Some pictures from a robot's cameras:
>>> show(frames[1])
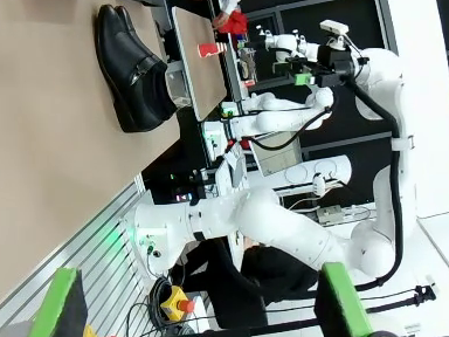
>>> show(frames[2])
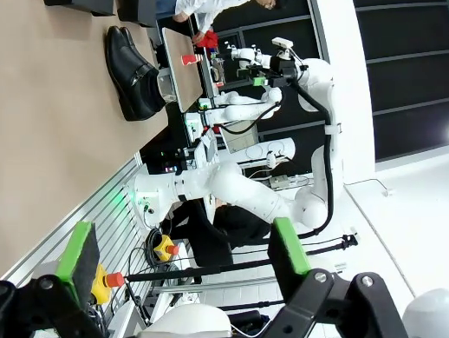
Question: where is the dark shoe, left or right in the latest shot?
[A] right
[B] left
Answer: B

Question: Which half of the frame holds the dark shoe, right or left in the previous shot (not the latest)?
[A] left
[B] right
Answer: A

